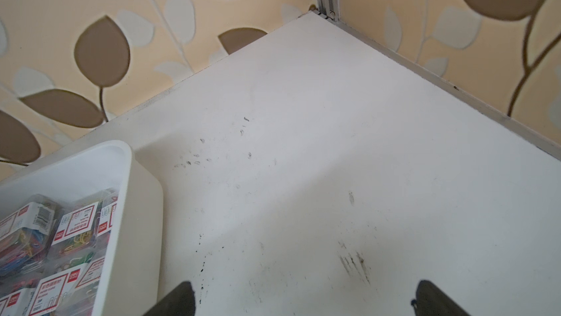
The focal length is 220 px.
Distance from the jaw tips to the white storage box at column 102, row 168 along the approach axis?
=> In the gripper's forward direction, the gap from the tips to the white storage box measures 7.2 inches.
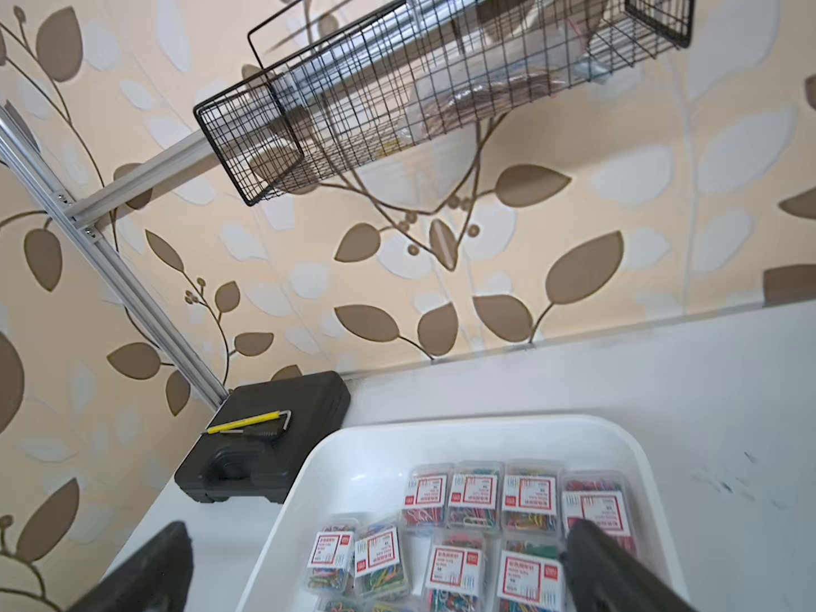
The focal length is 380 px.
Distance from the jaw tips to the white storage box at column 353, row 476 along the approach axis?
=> In the gripper's forward direction, the gap from the tips to the white storage box measures 11.7 inches.
